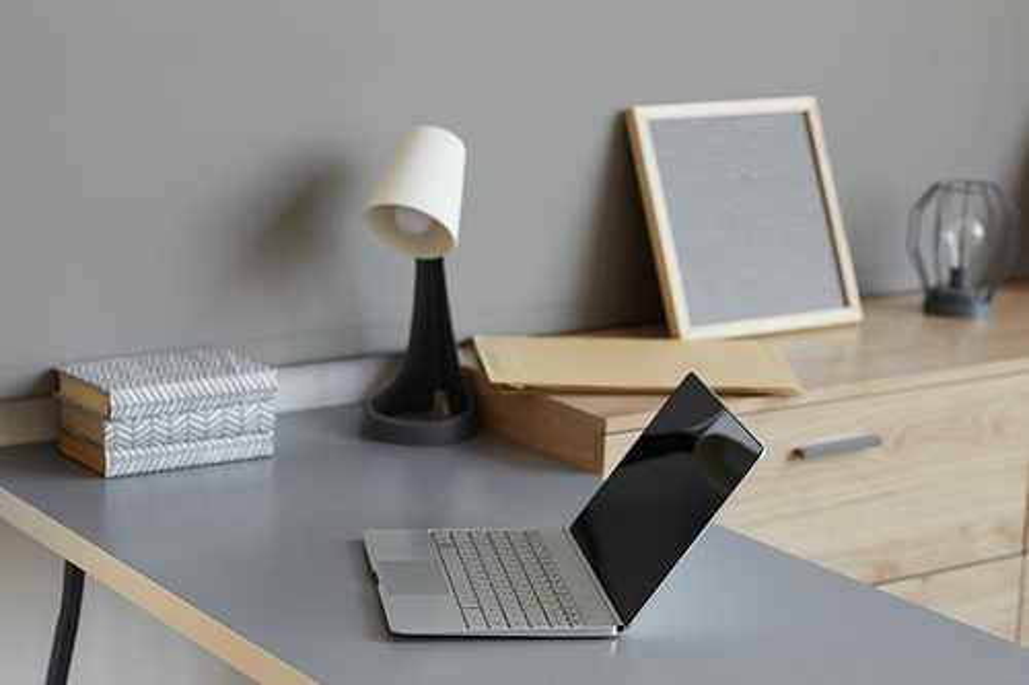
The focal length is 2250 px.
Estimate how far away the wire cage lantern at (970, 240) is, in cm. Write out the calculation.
Endpoints: (963, 179), (964, 318)
Actual size: about 22.6 cm
Size in pixels = sqrt((964 - 963)^2 + (318 - 179)^2) = 139 px
Distance = focal length * actual size / size in pixels = 2250 * 22.6 / 139 = 365.8 cm
